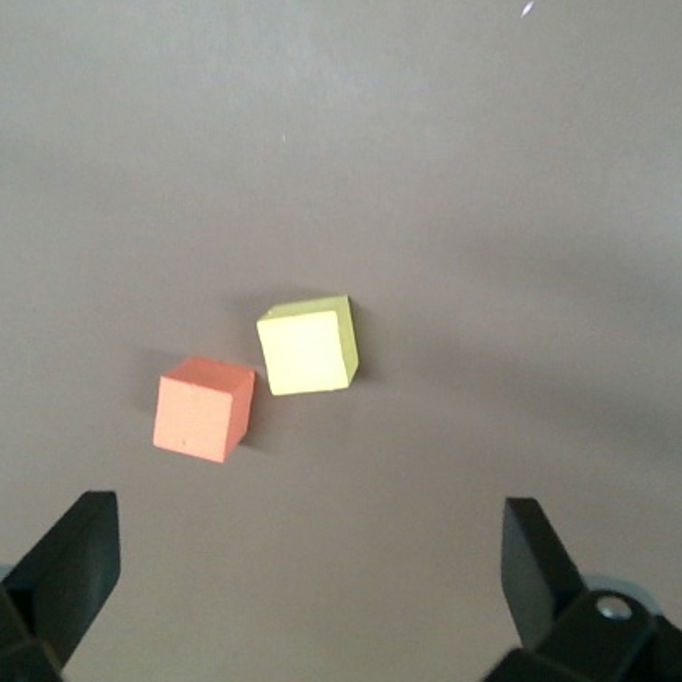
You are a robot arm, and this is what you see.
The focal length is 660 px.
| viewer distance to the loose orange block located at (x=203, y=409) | 51 cm |
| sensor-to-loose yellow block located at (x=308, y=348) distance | 49 cm |
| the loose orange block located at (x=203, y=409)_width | 8 cm |
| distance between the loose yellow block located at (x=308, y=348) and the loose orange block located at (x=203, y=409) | 10 cm |
